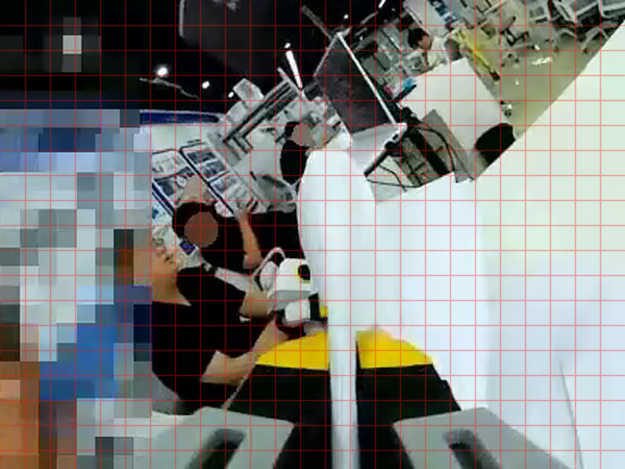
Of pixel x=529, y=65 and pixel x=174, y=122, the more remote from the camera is pixel x=174, y=122.
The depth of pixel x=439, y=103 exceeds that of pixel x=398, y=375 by 1.65 metres.
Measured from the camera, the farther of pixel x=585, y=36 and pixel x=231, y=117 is pixel x=231, y=117.
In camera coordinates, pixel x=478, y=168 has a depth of 1.85 metres.
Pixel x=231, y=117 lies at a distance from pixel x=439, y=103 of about 3.59 metres.
